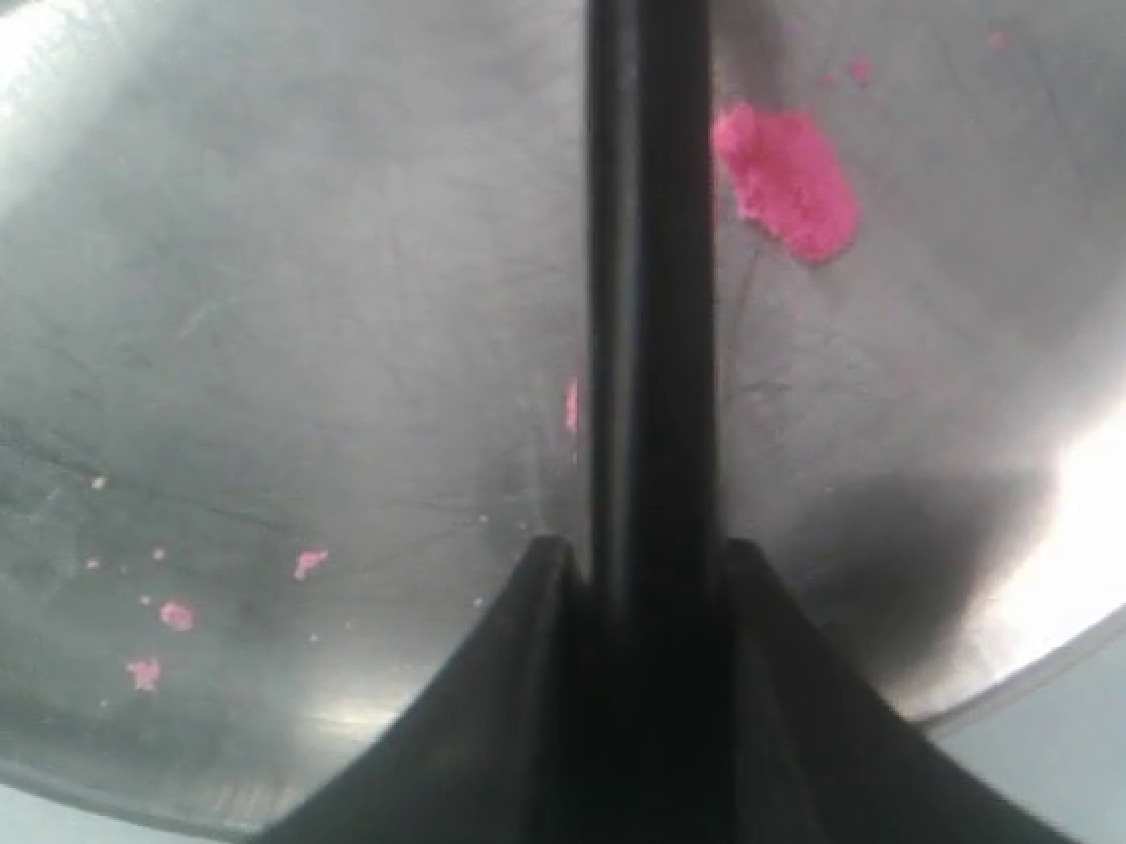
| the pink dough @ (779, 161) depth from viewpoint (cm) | 12 |
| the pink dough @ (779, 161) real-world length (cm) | 2 |
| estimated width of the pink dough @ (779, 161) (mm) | 13 |
